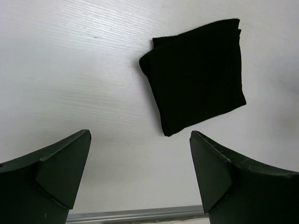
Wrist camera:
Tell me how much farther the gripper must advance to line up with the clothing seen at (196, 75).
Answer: I'd say 160mm.
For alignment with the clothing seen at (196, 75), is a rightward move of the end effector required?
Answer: Yes
